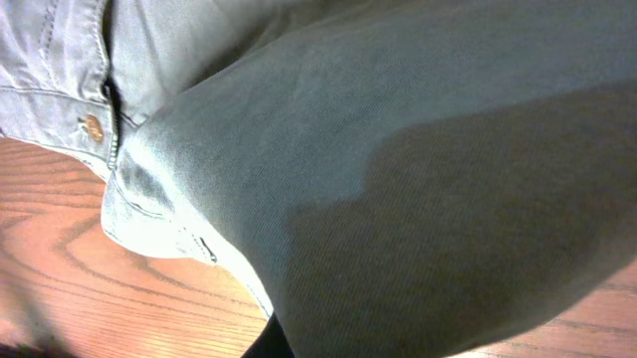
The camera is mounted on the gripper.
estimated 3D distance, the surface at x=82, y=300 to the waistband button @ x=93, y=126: 21 centimeters
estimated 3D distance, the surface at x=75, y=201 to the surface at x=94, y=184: 3 centimeters
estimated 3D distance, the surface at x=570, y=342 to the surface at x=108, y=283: 32 centimeters
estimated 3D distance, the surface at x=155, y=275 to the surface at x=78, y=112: 13 centimeters
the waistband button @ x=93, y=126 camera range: 20 centimeters
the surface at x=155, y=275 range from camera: 24 centimeters
